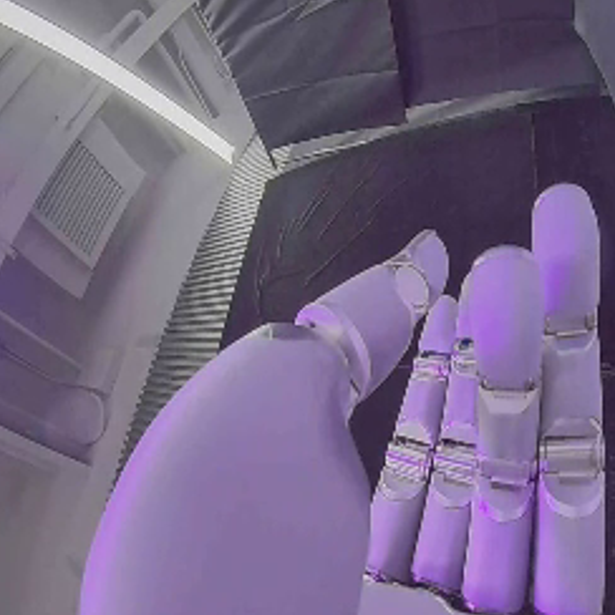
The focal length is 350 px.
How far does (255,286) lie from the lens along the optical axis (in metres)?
1.217

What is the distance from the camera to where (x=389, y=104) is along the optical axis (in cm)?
116.7

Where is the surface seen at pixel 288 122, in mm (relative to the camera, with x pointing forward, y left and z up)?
(1293, 80, 577)

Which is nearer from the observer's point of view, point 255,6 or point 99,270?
point 255,6

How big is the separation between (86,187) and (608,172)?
2094 mm

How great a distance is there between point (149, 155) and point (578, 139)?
6.339 ft

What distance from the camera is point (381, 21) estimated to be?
1.009 meters

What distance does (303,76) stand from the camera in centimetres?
118.1

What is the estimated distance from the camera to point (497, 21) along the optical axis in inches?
38.96

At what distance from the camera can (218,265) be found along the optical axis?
55.63 inches

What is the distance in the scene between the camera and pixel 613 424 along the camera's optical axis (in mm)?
567

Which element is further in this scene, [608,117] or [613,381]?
[608,117]

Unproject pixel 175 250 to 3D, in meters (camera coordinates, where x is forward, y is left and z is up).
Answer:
(1.728, 0.681, 0.247)

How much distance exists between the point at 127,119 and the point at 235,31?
893mm

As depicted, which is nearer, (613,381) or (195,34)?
(613,381)

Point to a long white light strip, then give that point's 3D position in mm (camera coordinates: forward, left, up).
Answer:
[84,61], at (1158, 909, 829)

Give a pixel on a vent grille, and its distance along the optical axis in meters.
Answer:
(71,202), 1.439 meters

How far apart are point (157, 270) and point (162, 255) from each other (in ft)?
0.228

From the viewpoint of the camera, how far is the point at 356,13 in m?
1.012
